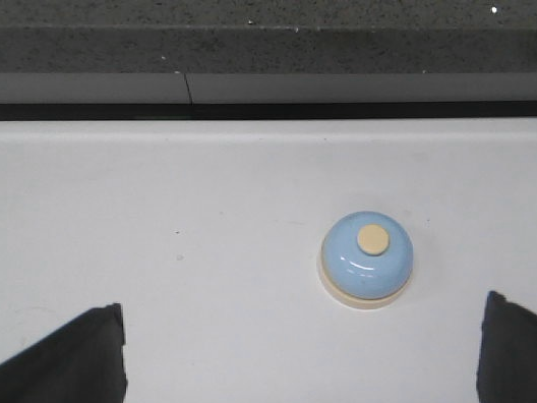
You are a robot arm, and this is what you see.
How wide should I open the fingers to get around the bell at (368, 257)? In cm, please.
About 6.0 cm.
